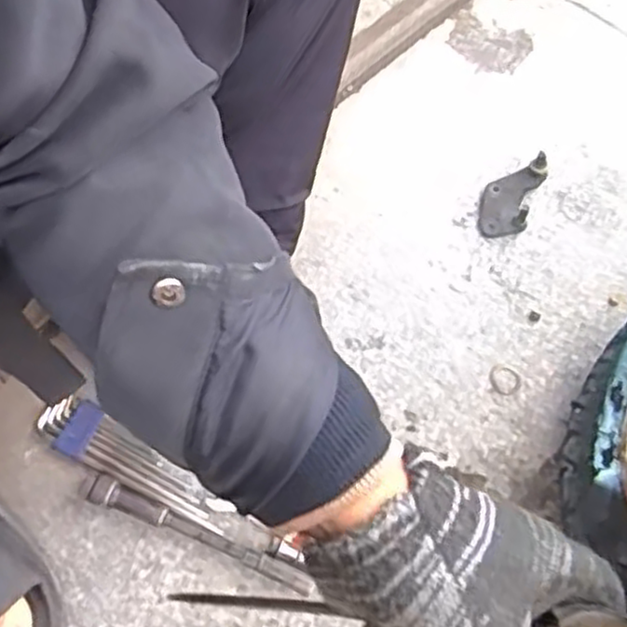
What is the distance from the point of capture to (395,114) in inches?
32.75

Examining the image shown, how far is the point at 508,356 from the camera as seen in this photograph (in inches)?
28.42

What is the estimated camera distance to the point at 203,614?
2.048 feet

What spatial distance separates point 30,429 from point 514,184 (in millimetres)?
531

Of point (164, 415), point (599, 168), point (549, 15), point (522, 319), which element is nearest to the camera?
point (164, 415)

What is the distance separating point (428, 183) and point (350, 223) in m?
0.101

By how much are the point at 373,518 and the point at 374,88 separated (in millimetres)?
640

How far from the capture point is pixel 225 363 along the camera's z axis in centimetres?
30.1

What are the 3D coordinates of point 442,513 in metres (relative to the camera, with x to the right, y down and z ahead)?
(0.049, 0.074, 0.313)

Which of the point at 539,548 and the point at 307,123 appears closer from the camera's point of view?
the point at 539,548

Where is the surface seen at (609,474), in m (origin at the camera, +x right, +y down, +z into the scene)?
(0.216, 0.111, 0.587)

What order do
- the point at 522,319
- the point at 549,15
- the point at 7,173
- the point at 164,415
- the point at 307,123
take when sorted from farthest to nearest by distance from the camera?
1. the point at 549,15
2. the point at 522,319
3. the point at 307,123
4. the point at 164,415
5. the point at 7,173

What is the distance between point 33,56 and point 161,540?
0.493m

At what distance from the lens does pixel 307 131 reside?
1.597 ft

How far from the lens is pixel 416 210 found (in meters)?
0.775

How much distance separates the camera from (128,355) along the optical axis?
0.303 metres

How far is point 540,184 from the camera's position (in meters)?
0.780

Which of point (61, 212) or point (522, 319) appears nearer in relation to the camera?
point (61, 212)

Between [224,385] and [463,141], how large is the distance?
599 millimetres

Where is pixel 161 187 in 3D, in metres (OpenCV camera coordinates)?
(-0.063, -0.053, 0.296)

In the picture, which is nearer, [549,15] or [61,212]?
[61,212]

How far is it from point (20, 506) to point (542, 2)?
82.4 centimetres

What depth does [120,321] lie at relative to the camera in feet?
0.971
